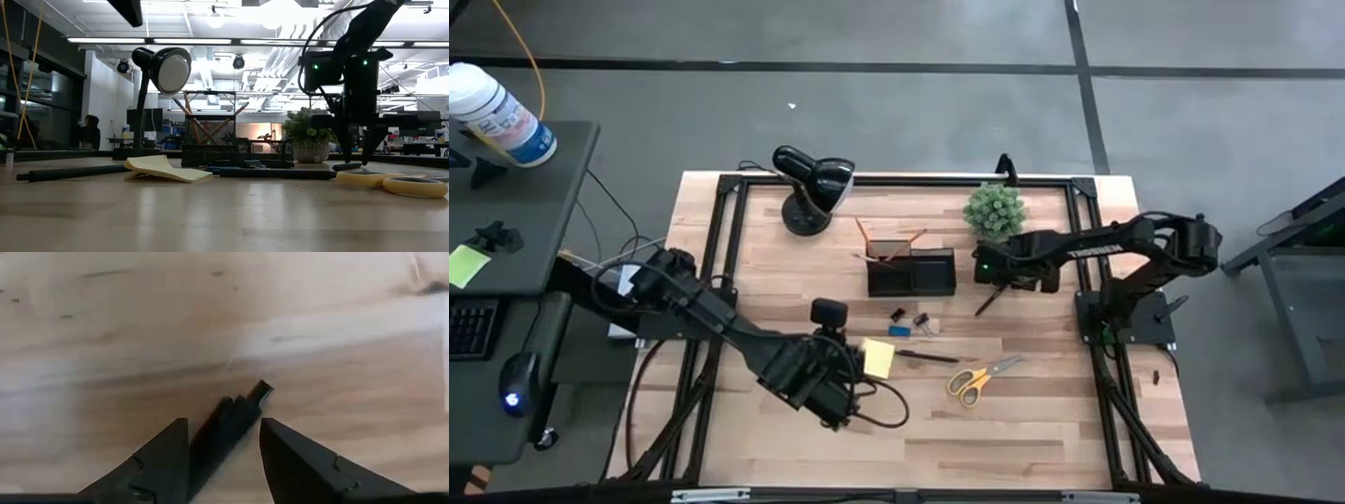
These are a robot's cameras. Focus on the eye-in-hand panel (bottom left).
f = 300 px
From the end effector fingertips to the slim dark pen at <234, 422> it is 0.4 cm.
